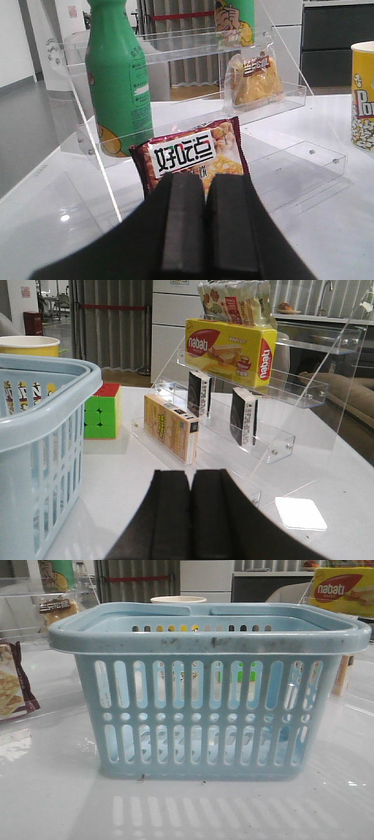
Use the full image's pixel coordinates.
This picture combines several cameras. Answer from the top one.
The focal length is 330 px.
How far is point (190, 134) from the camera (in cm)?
37.6
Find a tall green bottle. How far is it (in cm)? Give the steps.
Pixel: (117, 76)
Edges: (86, 70), (146, 58)
Size in pixels = √((146 - 86)² + (70 - 58)²) = 61 px
True size ≈ 6.5 cm
Distance = focal length × true size / size in pixels = 330 × 6.5 / 61 = 35.2 cm
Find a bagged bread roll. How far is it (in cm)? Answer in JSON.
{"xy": [255, 76], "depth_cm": 48.8}
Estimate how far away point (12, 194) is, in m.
0.510
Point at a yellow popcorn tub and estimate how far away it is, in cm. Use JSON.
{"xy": [371, 96], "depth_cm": 54.9}
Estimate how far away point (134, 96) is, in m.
0.366
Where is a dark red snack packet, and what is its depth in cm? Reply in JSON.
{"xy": [192, 155], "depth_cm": 37.3}
